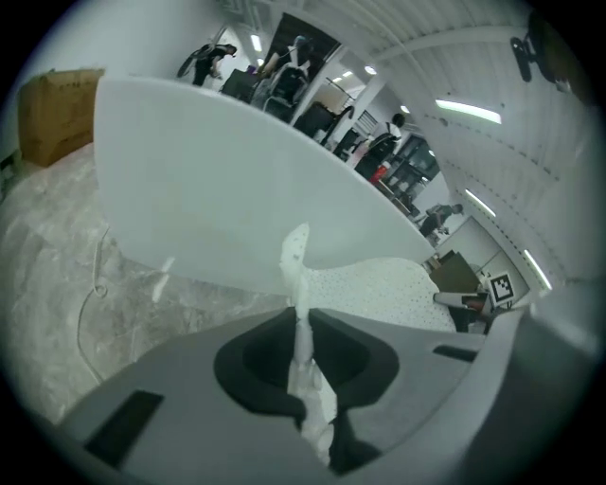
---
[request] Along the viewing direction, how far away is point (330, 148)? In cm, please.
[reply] 233 cm
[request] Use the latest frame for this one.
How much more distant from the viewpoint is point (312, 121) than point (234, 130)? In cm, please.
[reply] 224 cm
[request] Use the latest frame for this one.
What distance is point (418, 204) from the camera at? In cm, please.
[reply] 528 cm
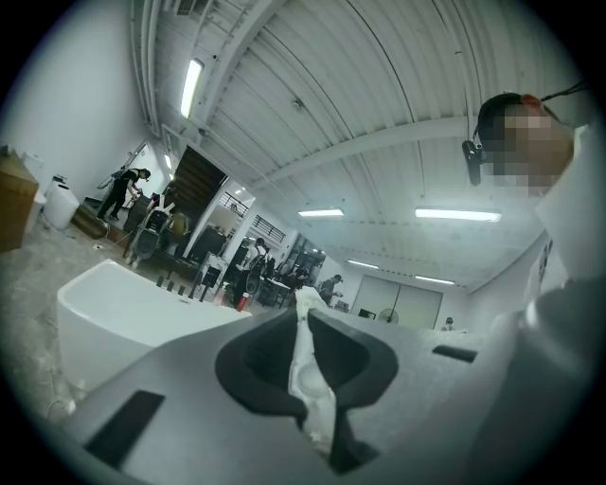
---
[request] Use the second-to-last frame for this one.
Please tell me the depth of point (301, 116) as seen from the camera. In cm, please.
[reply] 247 cm
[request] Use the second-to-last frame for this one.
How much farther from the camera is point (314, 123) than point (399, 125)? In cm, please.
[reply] 111 cm
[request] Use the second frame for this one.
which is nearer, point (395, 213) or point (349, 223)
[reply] point (395, 213)
